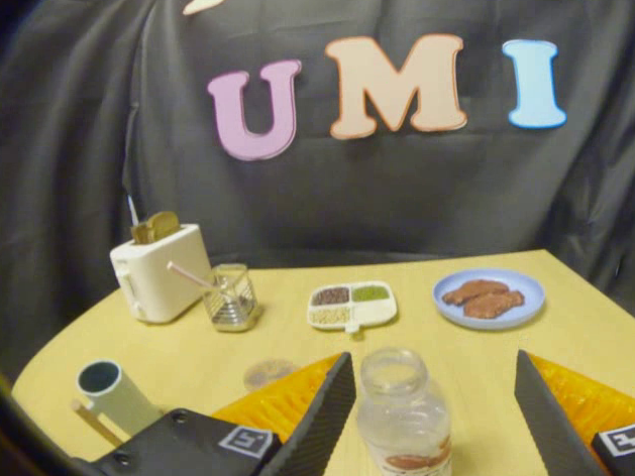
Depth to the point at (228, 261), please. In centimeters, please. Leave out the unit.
105.5
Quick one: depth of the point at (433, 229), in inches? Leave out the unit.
31.9
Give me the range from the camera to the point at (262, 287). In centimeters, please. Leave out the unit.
69.7
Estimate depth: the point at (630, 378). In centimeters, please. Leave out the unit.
21.3
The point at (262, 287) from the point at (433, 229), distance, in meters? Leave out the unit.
0.455
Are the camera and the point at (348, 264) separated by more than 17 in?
Yes.
